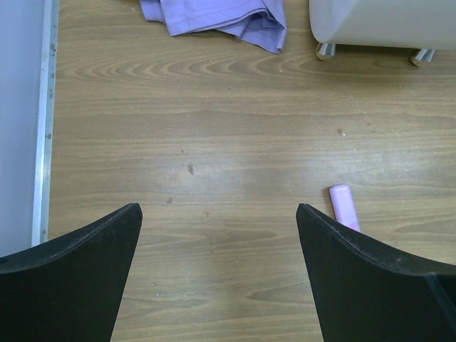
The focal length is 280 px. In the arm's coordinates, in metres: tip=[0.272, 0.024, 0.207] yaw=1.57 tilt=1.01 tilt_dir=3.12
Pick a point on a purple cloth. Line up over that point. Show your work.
Purple cloth: at (257, 21)
Spot straight below the gripper: (219, 211)
Gap right in the image ≈ 0.048 m
Gap up in the image ≈ 0.241 m
Image right, in the arm's axes = (cos(yaw), sin(yaw)) = (cos(1.57), sin(1.57)) = (0.001, 1.000)
Image up, in the arm's axes = (-sin(yaw), cos(yaw)) = (-1.000, 0.001)
Move = gap right × image right + gap up × image up = 0.048 × (0.001, 1.000) + 0.241 × (-1.000, 0.001) = (-0.241, 0.048) m
Target = tip + move = (0.272, 0.024) + (-0.241, 0.048) = (0.031, 0.072) m
Length of the move = √((-0.241)² + 0.048²) = 0.246 m
Already lined up (within 0.02 m)? 0.246 ≥ 0.02, so no
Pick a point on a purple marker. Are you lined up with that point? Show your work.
Purple marker: at (340, 194)
Spot straight below the gripper: (219, 211)
Gap right in the image ≈ 0.142 m
Gap up in the image ≈ 0.019 m
Image right, in the arm's axes = (cos(yaw), sin(yaw)) = (cos(1.57), sin(1.57)) = (0.001, 1.000)
Image up, in the arm's axes = (-sin(yaw), cos(yaw)) = (-1.000, 0.001)
Move = gap right × image right + gap up × image up = 0.142 × (0.001, 1.000) + 0.019 × (-1.000, 0.001) = (-0.019, 0.142) m
Target = tip + move = (0.272, 0.024) + (-0.019, 0.142) = (0.253, 0.166) m
Length of the move = √((-0.019)² + 0.142²) = 0.143 m
Lined up (within 0.02 m)? 0.143 ≥ 0.02, so no
